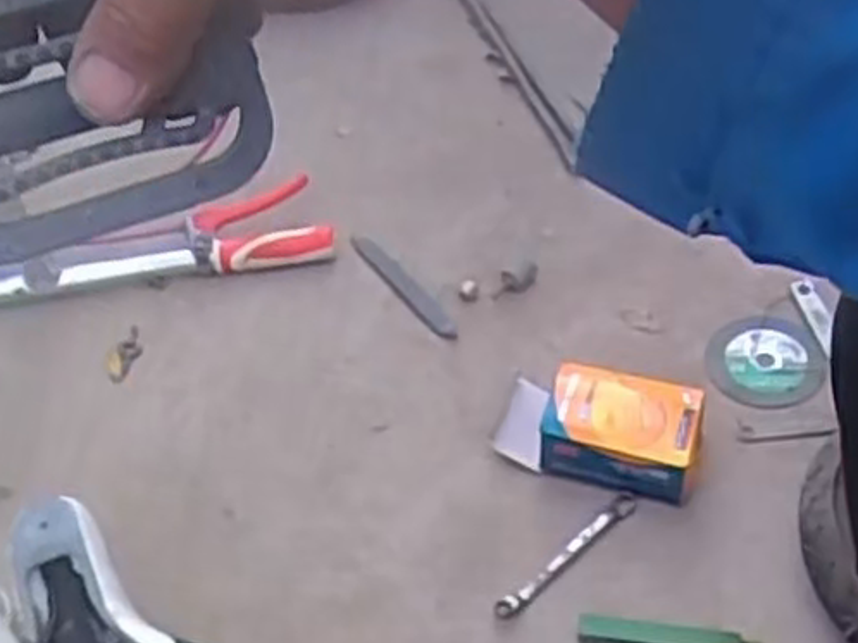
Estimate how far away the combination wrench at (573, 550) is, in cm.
85.6
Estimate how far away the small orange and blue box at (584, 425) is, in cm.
90.5
